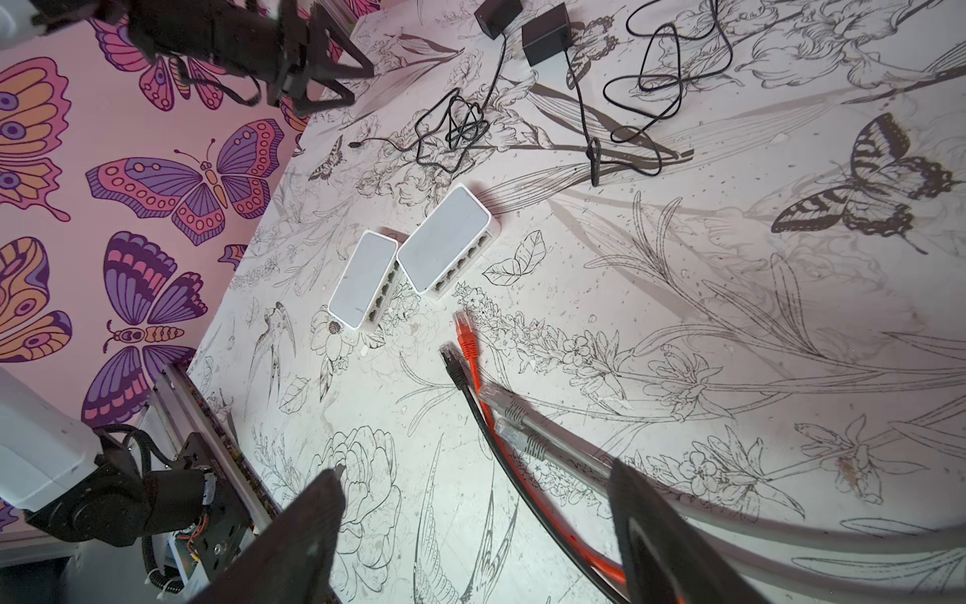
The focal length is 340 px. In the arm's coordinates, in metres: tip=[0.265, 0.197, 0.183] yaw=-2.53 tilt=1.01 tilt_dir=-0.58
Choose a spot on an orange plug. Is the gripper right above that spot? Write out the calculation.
Orange plug: pixel (464, 335)
Where the gripper would land: (596, 473)
Gap right in the picture ~ -0.097 m
Gap up in the picture ~ 0.104 m
Picture right, in the arm's axes = (cos(yaw), sin(yaw)) = (cos(-2.53), sin(-2.53)) = (-0.819, -0.574)
Picture up, in the arm's axes = (-sin(yaw), cos(yaw)) = (0.574, -0.819)
Move = gap right * picture right + gap up * picture up = -0.097 * (-0.819, -0.574) + 0.104 * (0.574, -0.819) = (0.139, -0.029) m
Target = tip + move = (0.265, 0.197) + (0.139, -0.029) = (0.404, 0.168) m
Length of the move = sqrt(0.139**2 + (-0.029)**2) = 0.142 m
Lined up (within 0.02 m)? 0.142 >= 0.02, so no
